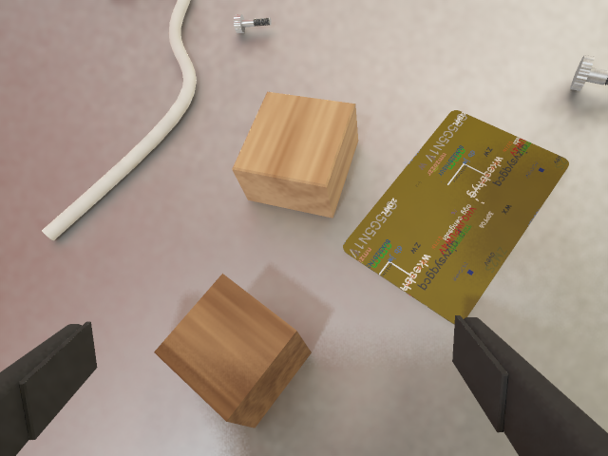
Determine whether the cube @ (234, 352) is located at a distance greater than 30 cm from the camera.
No.
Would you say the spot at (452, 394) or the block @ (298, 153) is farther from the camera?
block @ (298, 153)
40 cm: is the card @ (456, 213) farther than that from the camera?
No.
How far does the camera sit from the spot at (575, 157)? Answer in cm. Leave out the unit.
18.4
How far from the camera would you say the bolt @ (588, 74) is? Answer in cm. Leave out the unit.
18.7
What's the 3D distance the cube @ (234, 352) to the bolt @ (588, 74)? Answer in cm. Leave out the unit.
18.1
